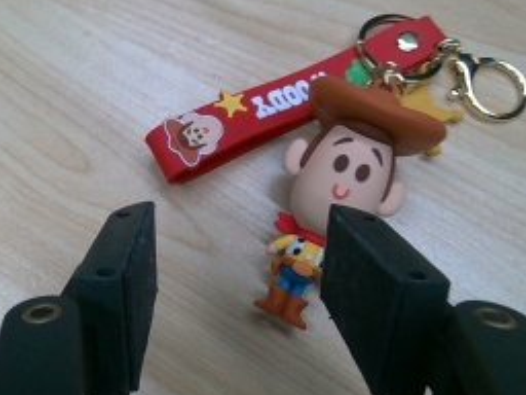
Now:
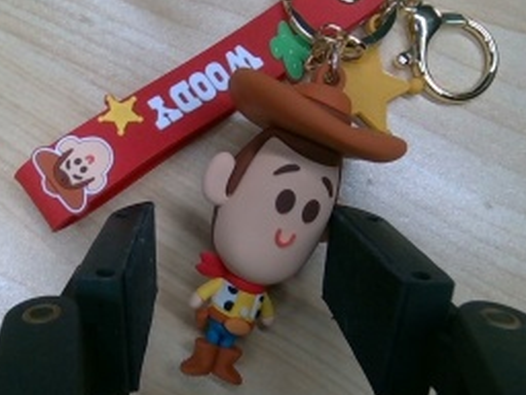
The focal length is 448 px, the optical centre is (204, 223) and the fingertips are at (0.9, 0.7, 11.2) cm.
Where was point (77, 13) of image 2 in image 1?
[193, 35]
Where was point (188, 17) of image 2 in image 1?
[282, 43]
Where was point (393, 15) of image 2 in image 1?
[440, 63]
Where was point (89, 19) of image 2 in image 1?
[204, 40]
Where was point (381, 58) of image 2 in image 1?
[433, 94]
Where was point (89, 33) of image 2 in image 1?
[202, 48]
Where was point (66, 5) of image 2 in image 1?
[185, 29]
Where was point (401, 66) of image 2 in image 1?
[453, 98]
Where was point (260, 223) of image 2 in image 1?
[323, 182]
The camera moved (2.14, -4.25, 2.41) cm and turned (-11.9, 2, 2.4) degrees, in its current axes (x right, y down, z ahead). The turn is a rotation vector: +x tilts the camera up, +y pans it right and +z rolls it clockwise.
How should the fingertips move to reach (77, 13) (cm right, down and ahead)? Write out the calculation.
Same point in image 1: (193, 35)
Lens distortion: small
With the camera's turn undone = (193, 35) rotated by (11.9, -2, -2.4) degrees = (164, -86)
Disparity in y = -86 - 13 = -99 px
Pixels from centre = -86 - 223 = -309 px
Depth = (focal length * move down - pixels from centre * move ahead) / disparity = (448 * (-4.25) - (-309) * 2.41) / (-99) = (-1904 - (-744.69)) / (-99) = -1159.31 / (-99) = 11.7 cm
Right of the camera = (x - centre x) * depth / focal length = (77 - 204) * 11.7 / 448 = -3.3 cm
Down from the camera = (y - centre y) * depth / focal length = (13 - 223) * 11.7 / 448 = -5.5 cm
From the fingertips = (right, down, depth) - fingertips = (-3.3, -5.5, 11.7) - (0.9, 0.7, 11.2) = (-4.2, -6.2, 0.5) cm
Between the fingers? no
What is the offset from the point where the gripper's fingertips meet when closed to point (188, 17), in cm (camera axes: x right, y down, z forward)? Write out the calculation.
Same point in image 1: (282, 43)
Lens distortion: small
With the camera's turn undone = (282, 43) rotated by (11.9, -2, -2.4) degrees = (264, -79)
Disparity in y = -79 - 17 = -96 px
Pixels from centre = -79 - 223 = -302 px
Depth = (focal length * move down - pixels from centre * move ahead) / disparity = (448 * (-4.25) - (-302) * 2.41) / (-96) = (-1904 - (-727.82)) / (-96) = -1176.18 / (-96) = 12.3 cm
Right of the camera = (x - centre x) * depth / focal length = (188 - 204) * 12.3 / 448 = -0.4 cm
Down from the camera = (y - centre y) * depth / focal length = (17 - 223) * 12.3 / 448 = -5.7 cm
From the fingertips = (right, down, depth) - fingertips = (-0.4, -5.7, 12.3) - (0.9, 0.7, 11.2) = (-1.3, -6.4, 1.1) cm
Between the fingers? no
